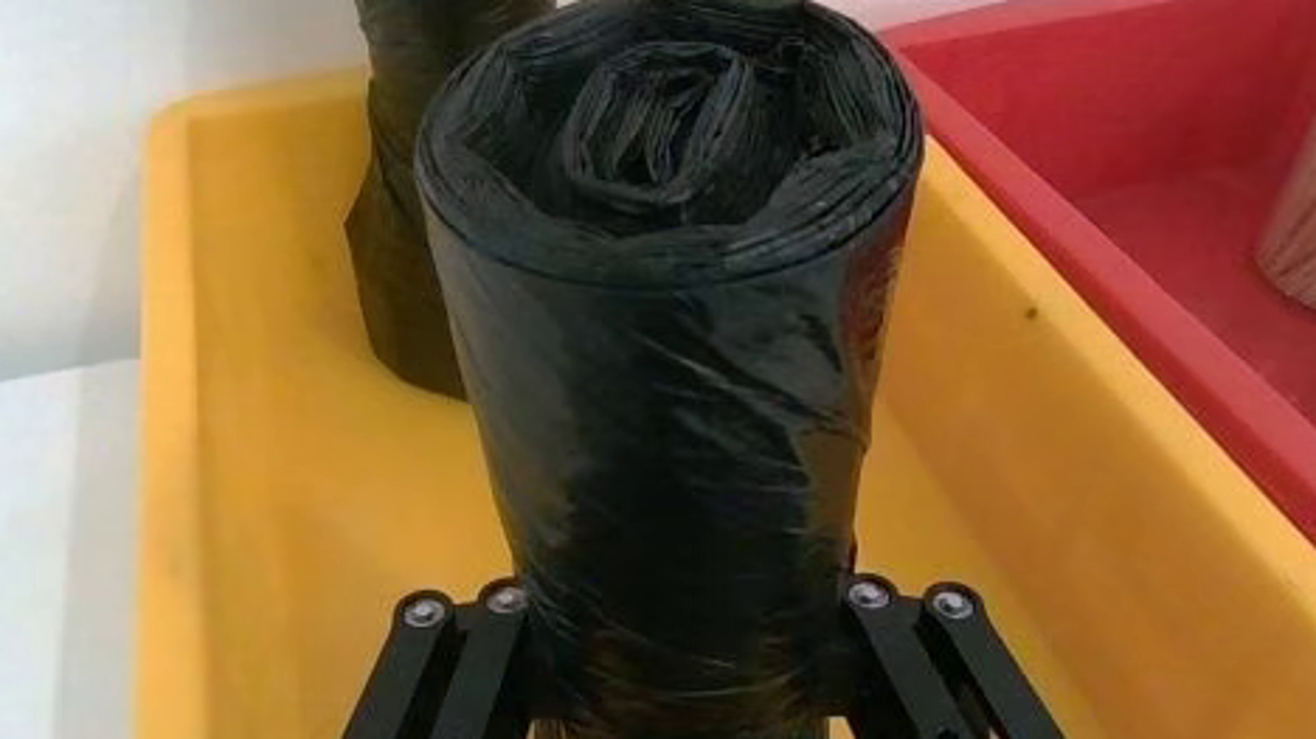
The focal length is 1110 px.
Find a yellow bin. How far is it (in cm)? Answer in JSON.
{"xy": [1238, 698], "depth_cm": 18.7}
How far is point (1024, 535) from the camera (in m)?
0.244
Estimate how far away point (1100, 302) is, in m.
0.230
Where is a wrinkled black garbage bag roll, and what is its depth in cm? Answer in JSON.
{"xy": [676, 355], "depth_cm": 9.3}
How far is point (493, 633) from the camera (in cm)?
14.3
